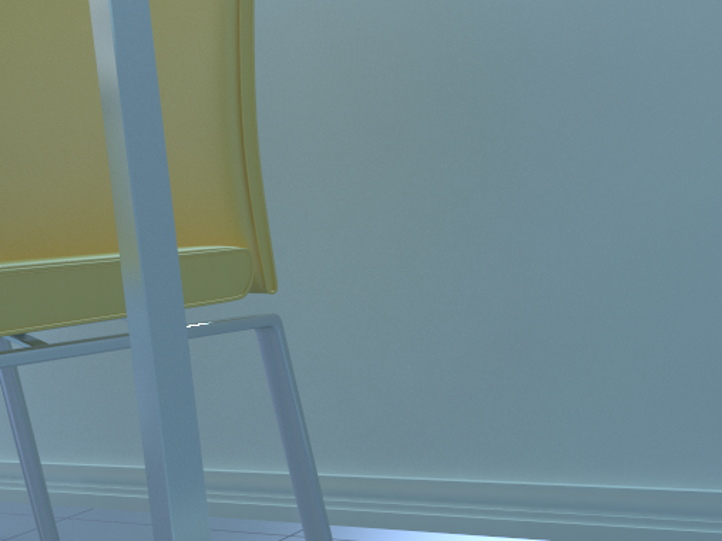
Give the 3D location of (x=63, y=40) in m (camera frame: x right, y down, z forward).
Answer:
(-0.27, -0.21, 1.12)

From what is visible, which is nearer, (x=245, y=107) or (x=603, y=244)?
(x=245, y=107)

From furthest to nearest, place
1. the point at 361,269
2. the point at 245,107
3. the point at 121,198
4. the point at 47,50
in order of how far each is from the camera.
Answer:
1. the point at 361,269
2. the point at 47,50
3. the point at 245,107
4. the point at 121,198

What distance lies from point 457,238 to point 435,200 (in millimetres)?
52

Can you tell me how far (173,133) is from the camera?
1.02 meters

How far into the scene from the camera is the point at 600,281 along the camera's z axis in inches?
54.0

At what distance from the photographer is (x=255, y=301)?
5.29ft

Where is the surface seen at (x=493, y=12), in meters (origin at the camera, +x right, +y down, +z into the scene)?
(0.14, -0.28, 1.40)

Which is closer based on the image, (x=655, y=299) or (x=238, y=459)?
(x=655, y=299)

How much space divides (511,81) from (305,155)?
0.28 m

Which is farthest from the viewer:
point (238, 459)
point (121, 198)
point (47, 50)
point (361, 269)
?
point (238, 459)

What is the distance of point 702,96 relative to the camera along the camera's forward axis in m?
1.30

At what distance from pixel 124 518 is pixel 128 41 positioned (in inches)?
45.5

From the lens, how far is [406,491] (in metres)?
1.50

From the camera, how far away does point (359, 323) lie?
5.03 feet

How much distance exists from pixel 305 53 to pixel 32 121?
0.48 meters

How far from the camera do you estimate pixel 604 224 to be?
1.36 metres

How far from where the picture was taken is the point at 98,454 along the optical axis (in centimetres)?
179

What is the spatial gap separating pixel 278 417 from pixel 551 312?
0.47 m

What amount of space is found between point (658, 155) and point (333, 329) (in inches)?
17.5

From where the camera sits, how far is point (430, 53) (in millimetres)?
1449

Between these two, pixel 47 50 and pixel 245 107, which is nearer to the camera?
pixel 245 107

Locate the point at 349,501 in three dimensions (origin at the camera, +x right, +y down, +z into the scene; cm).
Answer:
(-1, 29, 155)
